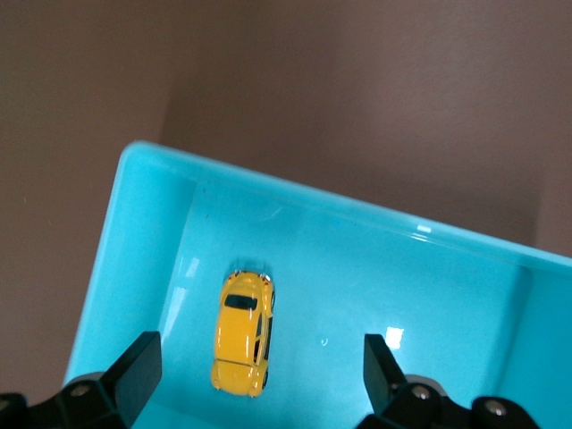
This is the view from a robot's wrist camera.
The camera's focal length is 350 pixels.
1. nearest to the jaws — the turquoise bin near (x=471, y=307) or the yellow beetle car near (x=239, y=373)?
yellow beetle car
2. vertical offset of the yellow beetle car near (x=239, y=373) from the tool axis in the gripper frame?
down by 87 mm
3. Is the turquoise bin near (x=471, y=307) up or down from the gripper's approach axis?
down
